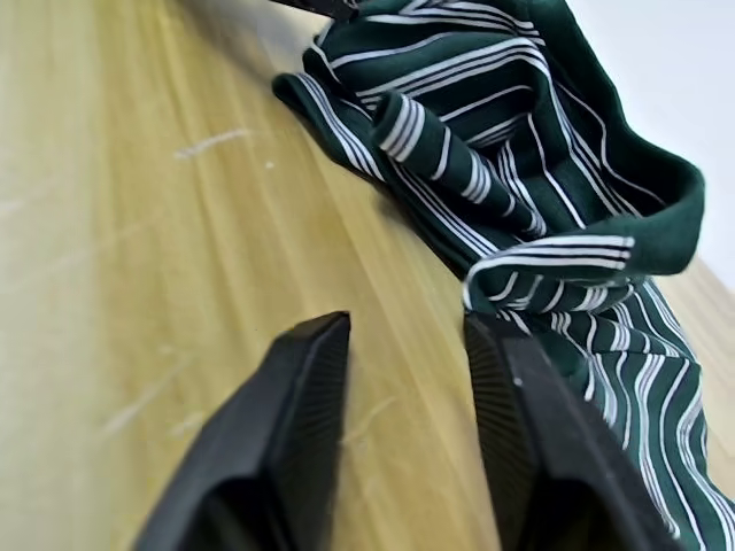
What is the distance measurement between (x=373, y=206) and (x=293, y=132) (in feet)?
0.15

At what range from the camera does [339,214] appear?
0.14m

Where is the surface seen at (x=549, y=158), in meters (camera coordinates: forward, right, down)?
(0.173, 0.086, -0.068)

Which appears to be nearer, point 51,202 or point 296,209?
point 51,202

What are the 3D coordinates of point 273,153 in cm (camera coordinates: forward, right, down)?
(14.1, -4.2, -5.8)

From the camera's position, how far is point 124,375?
79 mm

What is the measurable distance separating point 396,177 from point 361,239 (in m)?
0.04

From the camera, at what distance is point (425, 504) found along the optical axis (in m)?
0.10

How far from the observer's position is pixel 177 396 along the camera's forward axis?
8.1 centimetres

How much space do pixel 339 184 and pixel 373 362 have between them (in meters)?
0.08

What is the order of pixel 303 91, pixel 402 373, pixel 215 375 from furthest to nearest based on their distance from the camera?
pixel 303 91
pixel 402 373
pixel 215 375

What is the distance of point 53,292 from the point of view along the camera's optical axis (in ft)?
0.27

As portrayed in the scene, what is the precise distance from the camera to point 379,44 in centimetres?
16.7

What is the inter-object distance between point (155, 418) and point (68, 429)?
15mm

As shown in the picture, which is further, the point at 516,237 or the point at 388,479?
the point at 516,237

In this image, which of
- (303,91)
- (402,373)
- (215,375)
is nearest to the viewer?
(215,375)

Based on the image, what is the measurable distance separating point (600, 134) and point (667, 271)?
0.08 m

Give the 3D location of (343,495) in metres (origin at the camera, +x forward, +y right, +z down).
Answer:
(0.086, -0.008, 0.049)

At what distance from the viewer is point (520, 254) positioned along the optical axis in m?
0.13

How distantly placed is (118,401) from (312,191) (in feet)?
0.32

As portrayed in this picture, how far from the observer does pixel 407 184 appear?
0.16 metres

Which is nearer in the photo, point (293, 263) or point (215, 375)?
point (215, 375)

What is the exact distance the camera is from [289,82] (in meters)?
0.16
